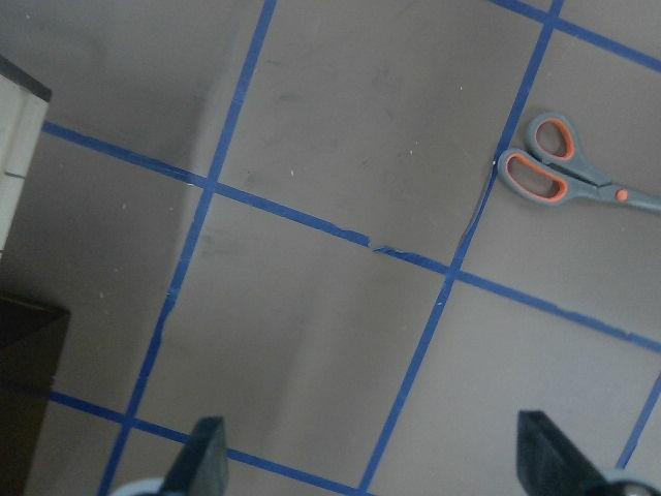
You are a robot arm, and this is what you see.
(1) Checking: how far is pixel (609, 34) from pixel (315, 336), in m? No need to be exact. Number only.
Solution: 0.38
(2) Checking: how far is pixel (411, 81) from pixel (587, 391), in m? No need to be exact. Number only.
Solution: 0.34
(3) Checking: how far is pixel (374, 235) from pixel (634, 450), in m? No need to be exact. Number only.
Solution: 0.35
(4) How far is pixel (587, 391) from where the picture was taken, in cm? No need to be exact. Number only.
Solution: 47
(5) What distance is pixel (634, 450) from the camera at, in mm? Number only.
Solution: 482
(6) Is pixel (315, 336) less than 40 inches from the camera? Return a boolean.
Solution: true
